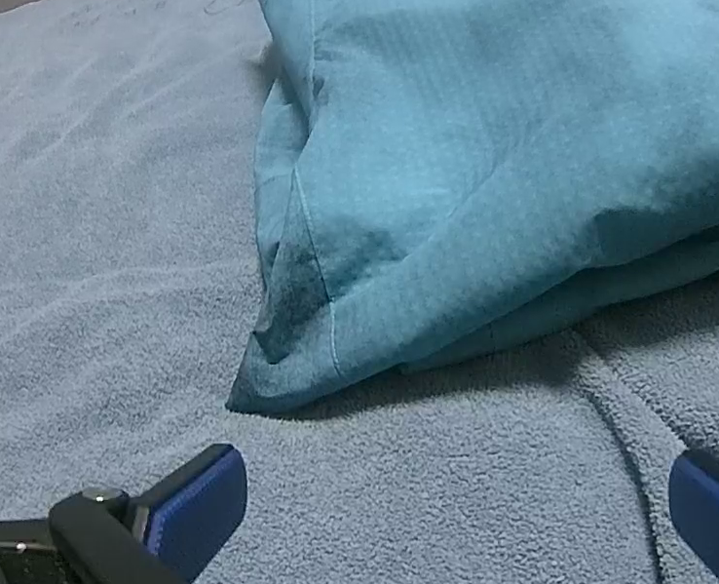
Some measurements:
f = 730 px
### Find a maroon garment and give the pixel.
This image doesn't seem to have a maroon garment in it.

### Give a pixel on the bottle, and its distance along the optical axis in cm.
The camera can't see the bottle from here.

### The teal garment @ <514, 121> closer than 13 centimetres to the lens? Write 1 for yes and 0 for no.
0

